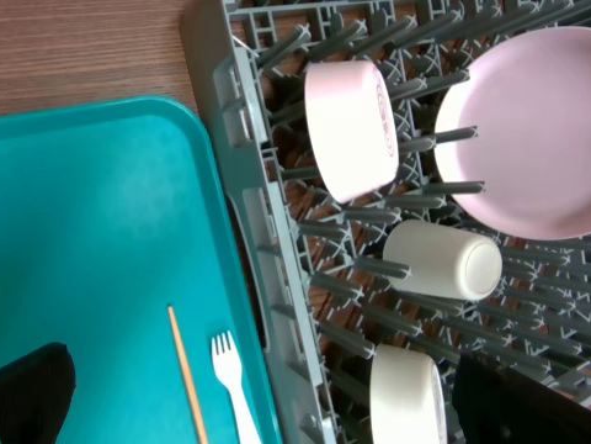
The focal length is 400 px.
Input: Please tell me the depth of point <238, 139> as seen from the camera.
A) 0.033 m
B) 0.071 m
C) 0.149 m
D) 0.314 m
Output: D)
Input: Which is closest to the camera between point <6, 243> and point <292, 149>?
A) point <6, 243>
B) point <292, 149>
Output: A)
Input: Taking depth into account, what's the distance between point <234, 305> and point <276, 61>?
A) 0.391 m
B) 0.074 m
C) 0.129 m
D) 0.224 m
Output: D)
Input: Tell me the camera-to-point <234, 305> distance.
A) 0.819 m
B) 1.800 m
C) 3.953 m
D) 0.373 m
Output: D)
